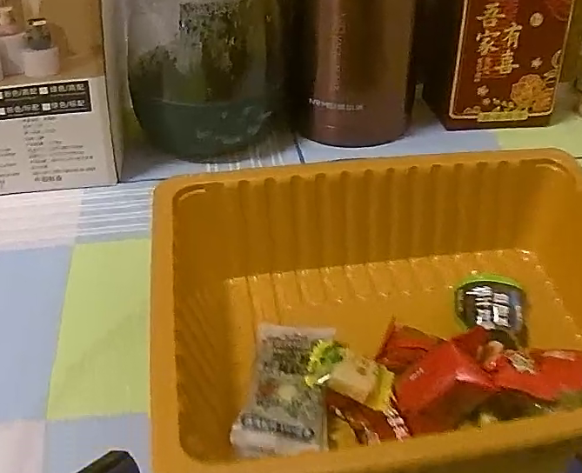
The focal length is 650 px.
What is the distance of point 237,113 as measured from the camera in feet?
1.595

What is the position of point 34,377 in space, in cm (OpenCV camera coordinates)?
(-14.7, 7.6, 34.2)

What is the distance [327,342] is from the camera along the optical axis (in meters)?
0.337

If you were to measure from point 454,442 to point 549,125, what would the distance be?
417 mm

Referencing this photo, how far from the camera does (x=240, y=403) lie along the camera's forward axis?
1.099ft

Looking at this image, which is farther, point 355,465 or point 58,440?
point 58,440

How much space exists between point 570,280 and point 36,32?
0.386 meters

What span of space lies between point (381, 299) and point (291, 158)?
0.173 meters

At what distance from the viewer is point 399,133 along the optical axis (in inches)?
21.33

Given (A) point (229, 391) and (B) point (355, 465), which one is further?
(A) point (229, 391)

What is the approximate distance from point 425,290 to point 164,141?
0.238 meters

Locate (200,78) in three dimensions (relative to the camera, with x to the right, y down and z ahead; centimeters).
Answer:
(-6.7, -11.5, 46.2)

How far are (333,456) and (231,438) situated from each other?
0.235 feet

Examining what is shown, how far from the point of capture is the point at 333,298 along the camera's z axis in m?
0.395

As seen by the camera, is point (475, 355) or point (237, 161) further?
point (237, 161)

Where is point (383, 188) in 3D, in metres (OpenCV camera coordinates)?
(0.056, -0.030, 0.398)

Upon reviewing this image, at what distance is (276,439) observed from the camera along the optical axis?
0.291m

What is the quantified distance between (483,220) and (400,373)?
135 millimetres

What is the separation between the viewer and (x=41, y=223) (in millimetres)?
450

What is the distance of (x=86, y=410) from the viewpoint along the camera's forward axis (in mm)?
326

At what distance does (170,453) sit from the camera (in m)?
0.238

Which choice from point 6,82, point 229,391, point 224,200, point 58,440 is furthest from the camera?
point 6,82

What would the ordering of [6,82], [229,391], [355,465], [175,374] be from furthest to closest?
[6,82], [229,391], [175,374], [355,465]
